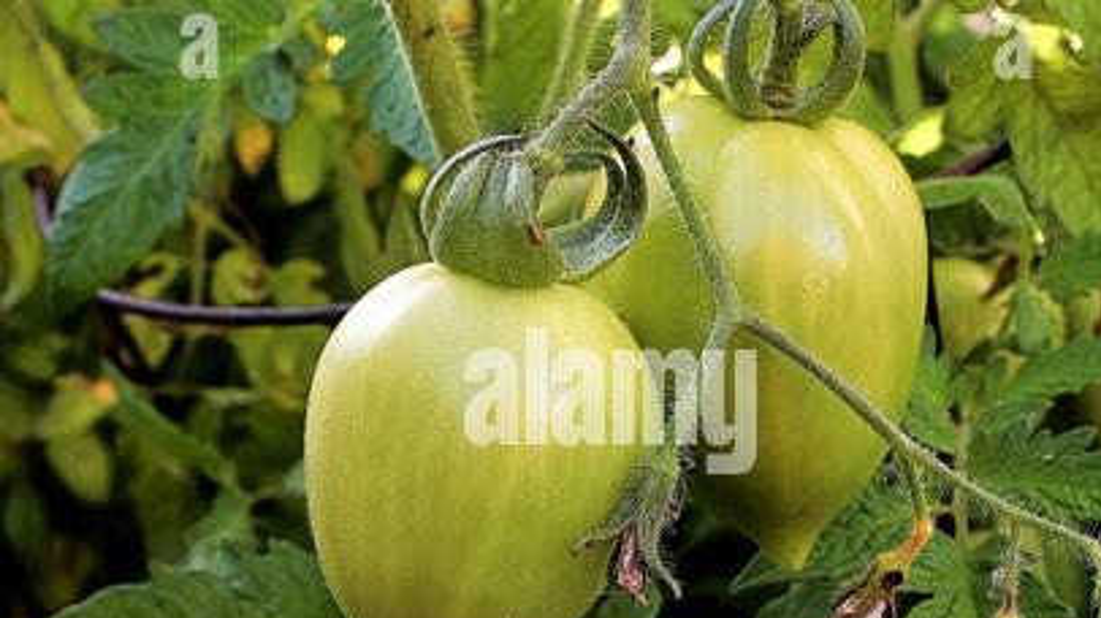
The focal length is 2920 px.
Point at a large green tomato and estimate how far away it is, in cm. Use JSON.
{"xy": [804, 283], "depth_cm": 45.8}
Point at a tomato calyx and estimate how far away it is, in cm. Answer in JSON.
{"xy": [511, 207], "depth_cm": 43.8}
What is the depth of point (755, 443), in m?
0.465
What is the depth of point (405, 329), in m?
0.431
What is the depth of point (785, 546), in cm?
48.4
